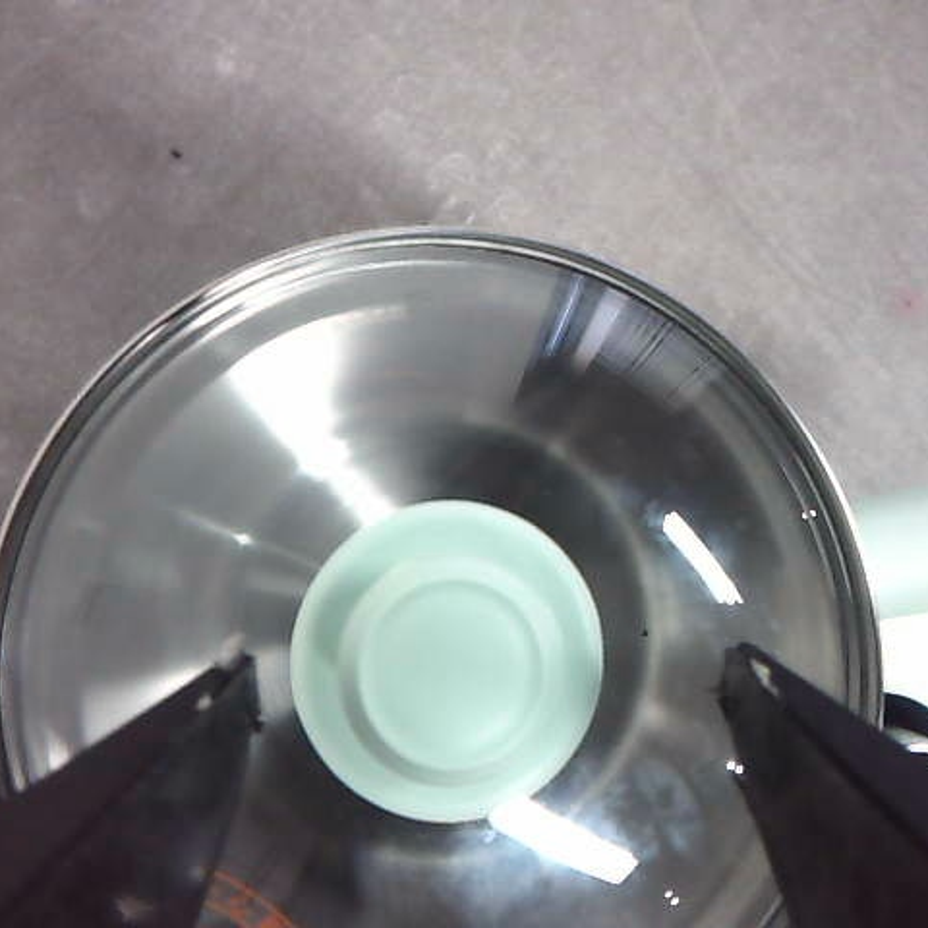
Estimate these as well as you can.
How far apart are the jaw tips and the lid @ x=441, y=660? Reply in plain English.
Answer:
Measured from the fingertips, the lid @ x=441, y=660 is 1 centimetre away.
